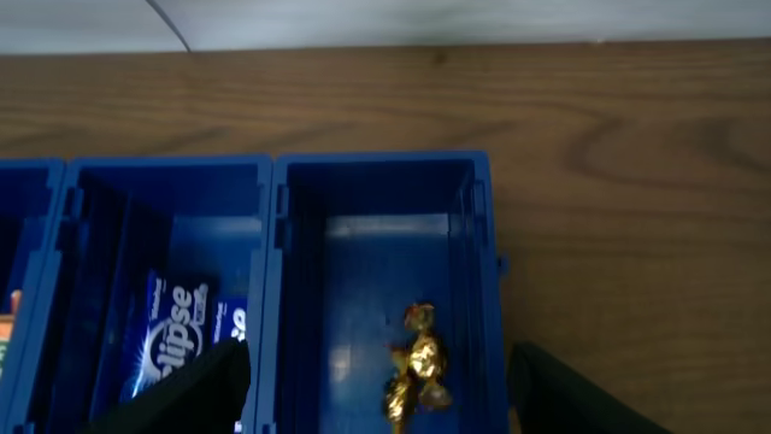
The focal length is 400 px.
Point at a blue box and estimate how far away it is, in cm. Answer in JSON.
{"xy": [381, 240], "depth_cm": 25.0}
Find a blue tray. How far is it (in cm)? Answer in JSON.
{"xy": [30, 176], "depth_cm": 19.2}
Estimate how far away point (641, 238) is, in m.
0.25
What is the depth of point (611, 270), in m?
0.25
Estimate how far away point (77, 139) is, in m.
0.28
